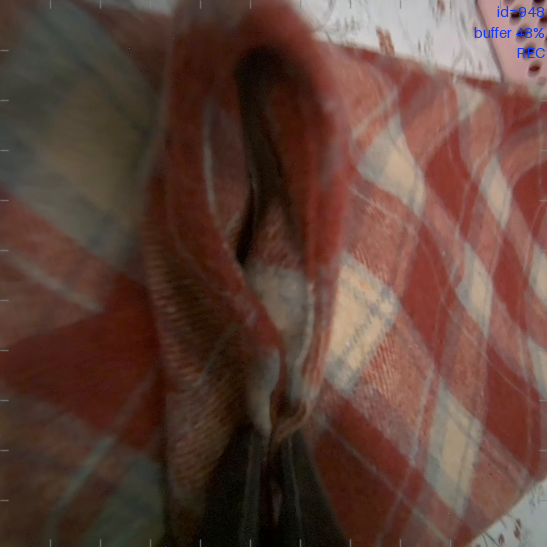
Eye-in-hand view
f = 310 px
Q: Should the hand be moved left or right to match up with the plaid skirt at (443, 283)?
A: Looks like right.
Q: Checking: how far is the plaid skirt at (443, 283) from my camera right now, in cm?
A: 16.6cm.
